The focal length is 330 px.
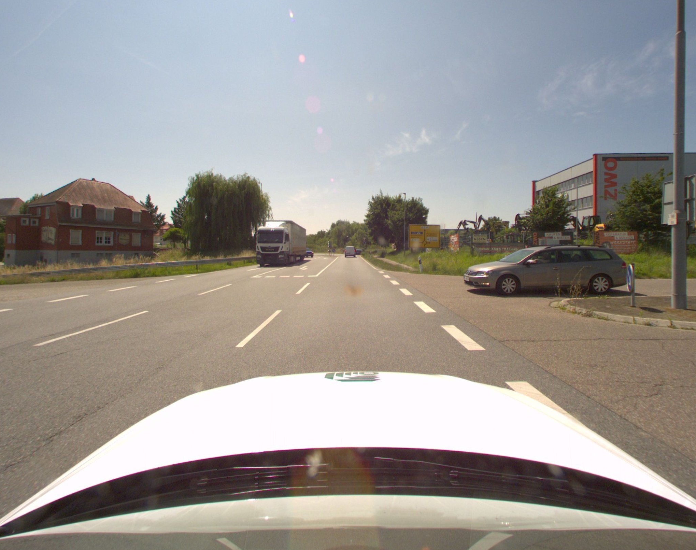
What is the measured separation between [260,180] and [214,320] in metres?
48.0

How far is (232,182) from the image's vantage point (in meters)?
50.9

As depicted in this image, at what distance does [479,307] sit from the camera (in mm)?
8066

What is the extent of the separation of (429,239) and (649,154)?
122ft

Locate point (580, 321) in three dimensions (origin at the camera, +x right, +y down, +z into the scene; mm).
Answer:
(4541, 886, 6604)

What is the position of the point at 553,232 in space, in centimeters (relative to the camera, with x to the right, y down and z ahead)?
(1528, -317, 2453)

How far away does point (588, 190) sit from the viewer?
47.8 m

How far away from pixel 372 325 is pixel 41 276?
20076 millimetres

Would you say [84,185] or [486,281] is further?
[84,185]

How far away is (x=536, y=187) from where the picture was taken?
6275 centimetres

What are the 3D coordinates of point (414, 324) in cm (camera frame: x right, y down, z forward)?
(129, 94, 658)

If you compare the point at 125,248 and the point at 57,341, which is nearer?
the point at 57,341

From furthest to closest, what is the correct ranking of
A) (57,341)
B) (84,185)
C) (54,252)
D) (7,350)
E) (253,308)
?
(84,185) > (54,252) > (253,308) > (57,341) > (7,350)

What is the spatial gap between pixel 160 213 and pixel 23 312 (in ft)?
228

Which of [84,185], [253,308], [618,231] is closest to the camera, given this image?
[253,308]

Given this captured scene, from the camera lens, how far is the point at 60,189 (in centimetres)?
4779

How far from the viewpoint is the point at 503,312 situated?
7.49 m

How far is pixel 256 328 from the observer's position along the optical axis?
639cm

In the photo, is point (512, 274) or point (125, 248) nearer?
point (512, 274)

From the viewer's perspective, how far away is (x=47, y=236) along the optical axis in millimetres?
45452

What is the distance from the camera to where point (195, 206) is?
2031 inches

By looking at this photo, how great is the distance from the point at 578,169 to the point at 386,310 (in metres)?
57.0

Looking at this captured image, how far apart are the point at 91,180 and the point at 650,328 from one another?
65.7 m
